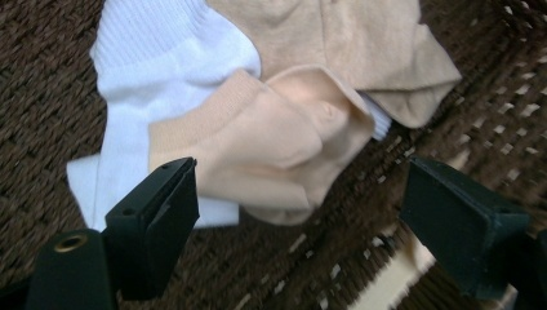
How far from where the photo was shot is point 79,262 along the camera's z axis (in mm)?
56

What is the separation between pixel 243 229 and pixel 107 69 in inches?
4.67

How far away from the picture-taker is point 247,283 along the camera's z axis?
0.180 metres

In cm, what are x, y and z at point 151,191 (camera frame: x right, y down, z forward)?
(-3.3, 1.0, 7.5)

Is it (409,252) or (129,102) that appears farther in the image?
(129,102)

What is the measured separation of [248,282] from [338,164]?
0.313ft

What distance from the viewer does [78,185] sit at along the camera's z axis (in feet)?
0.498

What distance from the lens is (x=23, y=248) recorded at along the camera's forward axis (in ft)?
0.516

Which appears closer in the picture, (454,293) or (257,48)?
(454,293)

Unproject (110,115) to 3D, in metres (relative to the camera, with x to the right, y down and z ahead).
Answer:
(-0.091, -0.022, 0.155)

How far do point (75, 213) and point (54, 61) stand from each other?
0.087m

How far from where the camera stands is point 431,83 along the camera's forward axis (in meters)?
0.171

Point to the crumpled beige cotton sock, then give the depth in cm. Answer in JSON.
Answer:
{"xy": [284, 146], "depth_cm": 14.8}

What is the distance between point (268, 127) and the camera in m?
0.148

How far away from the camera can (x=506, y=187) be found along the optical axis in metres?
0.113

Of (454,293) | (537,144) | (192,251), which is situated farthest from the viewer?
(192,251)

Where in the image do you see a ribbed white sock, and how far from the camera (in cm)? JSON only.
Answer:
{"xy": [155, 83], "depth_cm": 15.2}

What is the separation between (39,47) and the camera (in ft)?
0.510

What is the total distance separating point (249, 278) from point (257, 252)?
0.017 m
